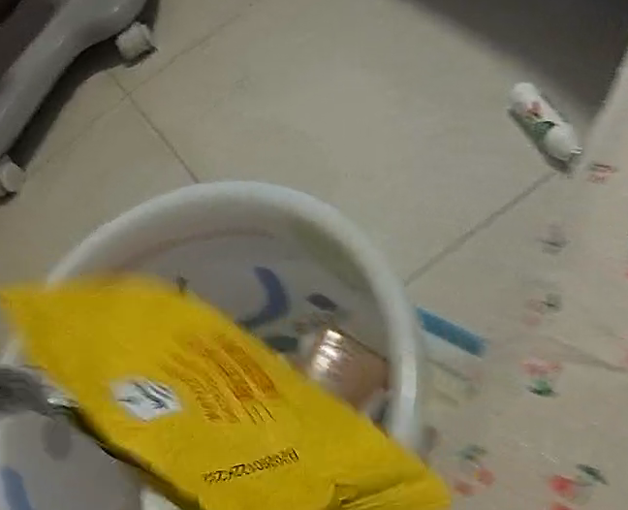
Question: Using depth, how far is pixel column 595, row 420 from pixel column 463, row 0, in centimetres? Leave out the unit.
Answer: 75.4

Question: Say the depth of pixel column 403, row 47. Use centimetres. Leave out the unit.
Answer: 74.8

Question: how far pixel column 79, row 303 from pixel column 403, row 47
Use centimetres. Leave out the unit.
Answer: 69.2

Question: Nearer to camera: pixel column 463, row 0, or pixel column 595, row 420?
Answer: pixel column 595, row 420

